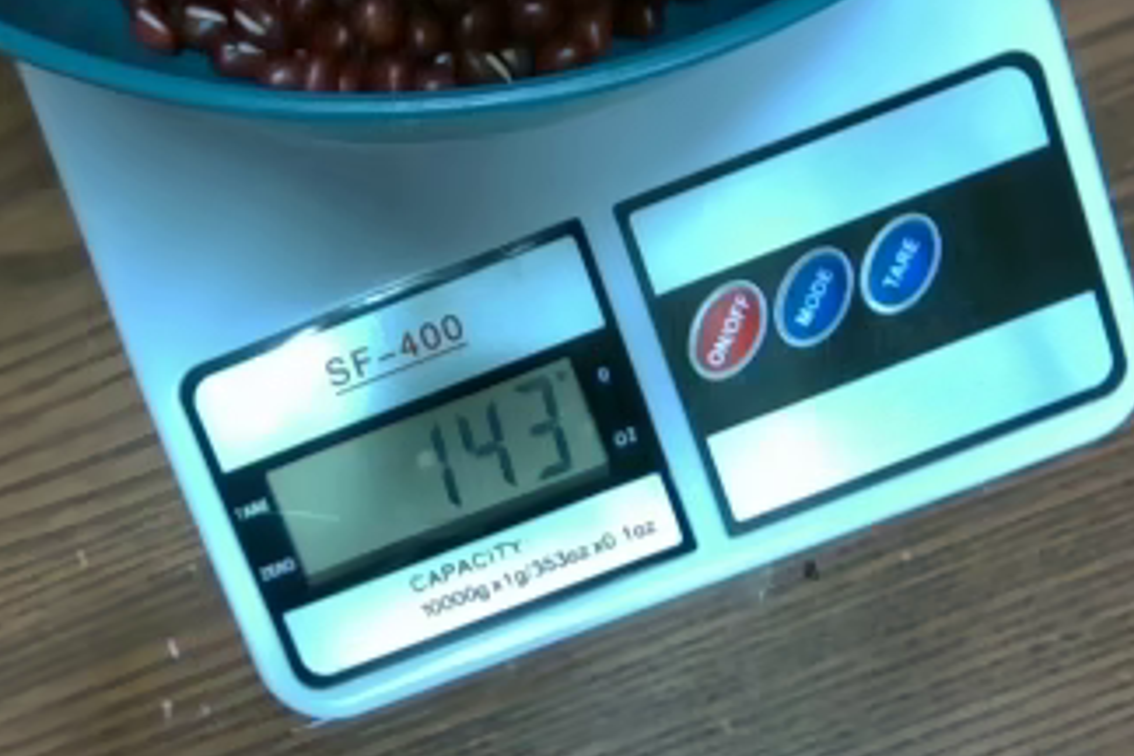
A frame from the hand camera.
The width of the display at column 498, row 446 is 0.018 m.
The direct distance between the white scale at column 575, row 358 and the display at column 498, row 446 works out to 0.018 m.
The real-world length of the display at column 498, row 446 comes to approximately 0.051 m.
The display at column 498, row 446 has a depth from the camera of 0.181 m.
